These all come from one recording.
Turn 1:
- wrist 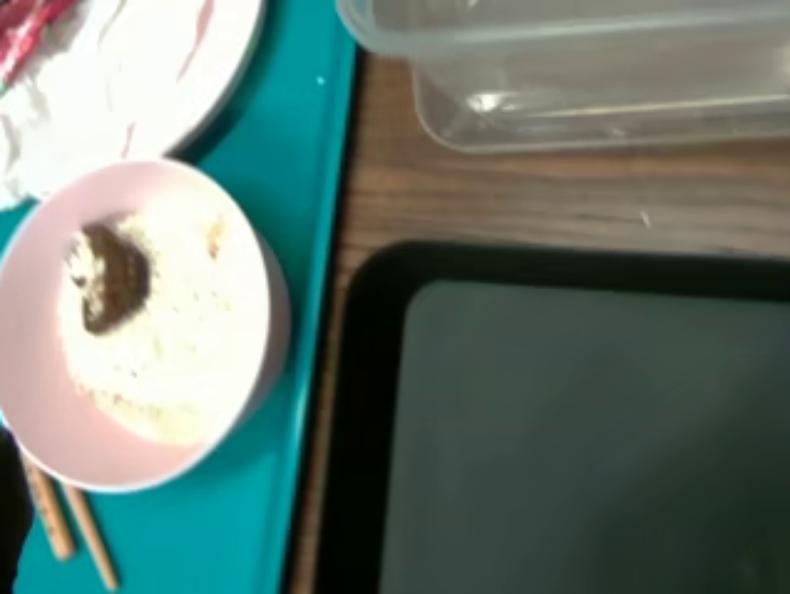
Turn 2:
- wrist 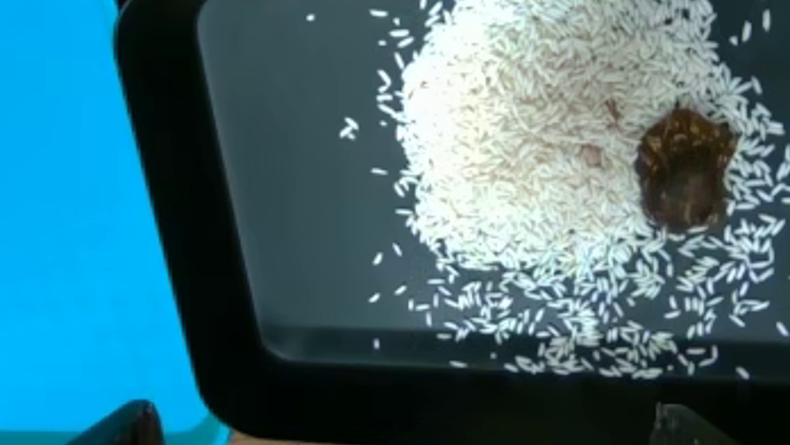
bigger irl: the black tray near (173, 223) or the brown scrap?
The black tray.
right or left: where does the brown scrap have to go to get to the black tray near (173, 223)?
Left.
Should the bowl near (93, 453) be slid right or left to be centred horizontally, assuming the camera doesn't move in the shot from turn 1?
Right.
